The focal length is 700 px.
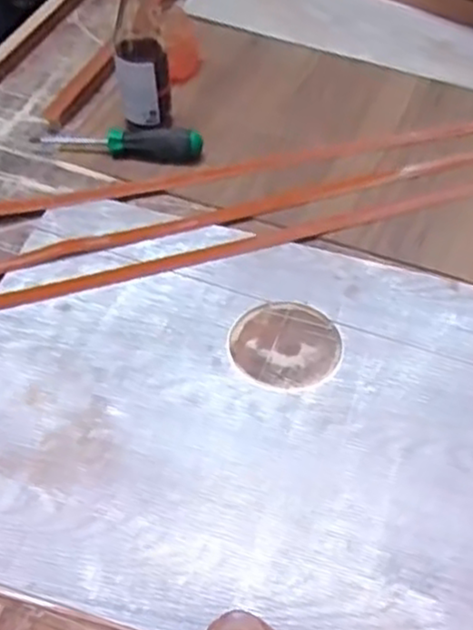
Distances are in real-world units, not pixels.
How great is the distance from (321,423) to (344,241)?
0.854 feet

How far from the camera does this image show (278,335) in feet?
2.485

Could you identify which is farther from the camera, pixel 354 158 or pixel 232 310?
pixel 354 158

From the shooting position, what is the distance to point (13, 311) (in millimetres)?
767

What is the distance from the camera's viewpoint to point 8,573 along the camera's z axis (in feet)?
1.881

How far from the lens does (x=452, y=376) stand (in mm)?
708

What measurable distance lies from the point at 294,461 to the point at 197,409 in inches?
4.38

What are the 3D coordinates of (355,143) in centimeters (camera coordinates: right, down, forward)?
(15.7, -21.0, 97.1)

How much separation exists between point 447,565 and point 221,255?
42.7 centimetres

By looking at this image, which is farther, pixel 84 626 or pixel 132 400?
pixel 132 400

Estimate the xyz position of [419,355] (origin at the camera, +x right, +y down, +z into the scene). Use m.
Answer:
(0.193, 0.044, 0.733)

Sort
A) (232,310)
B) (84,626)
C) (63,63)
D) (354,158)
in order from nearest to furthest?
(84,626), (232,310), (354,158), (63,63)

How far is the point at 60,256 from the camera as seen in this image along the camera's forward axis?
828 mm

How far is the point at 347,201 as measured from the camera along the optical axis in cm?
89.6

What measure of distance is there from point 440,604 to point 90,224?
1.874 ft

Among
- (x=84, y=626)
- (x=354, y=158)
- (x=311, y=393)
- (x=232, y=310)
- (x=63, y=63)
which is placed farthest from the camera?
(x=63, y=63)

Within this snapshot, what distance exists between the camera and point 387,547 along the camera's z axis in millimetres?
584

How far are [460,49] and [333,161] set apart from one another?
30.2cm

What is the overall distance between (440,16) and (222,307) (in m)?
0.636

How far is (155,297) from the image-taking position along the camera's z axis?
2.574ft

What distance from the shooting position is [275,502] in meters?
0.615

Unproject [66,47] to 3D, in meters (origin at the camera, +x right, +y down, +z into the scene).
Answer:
(-0.232, -0.355, 1.109)
